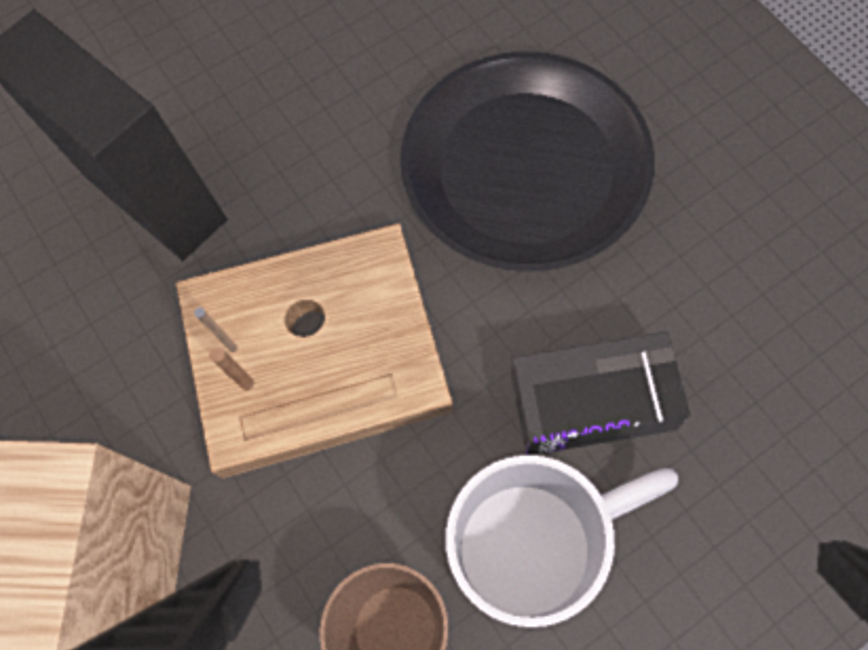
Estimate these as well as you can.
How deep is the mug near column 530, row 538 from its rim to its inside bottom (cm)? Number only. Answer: 5.8
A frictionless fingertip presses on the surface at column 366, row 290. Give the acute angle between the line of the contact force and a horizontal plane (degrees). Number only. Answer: 90
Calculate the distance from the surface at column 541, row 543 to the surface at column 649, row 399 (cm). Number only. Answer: 9.1
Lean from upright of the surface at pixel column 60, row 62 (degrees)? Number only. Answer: 90
